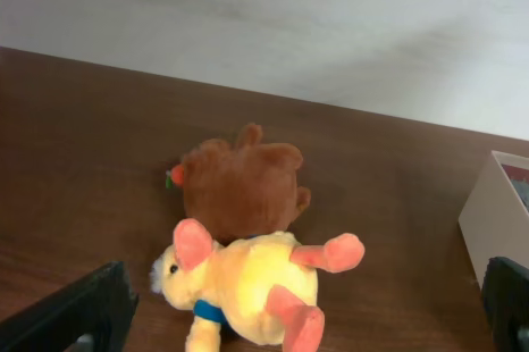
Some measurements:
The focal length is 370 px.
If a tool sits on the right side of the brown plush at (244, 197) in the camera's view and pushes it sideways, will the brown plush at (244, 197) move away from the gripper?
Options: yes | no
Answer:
yes
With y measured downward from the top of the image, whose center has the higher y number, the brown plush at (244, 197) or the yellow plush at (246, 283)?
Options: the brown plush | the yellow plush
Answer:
the yellow plush
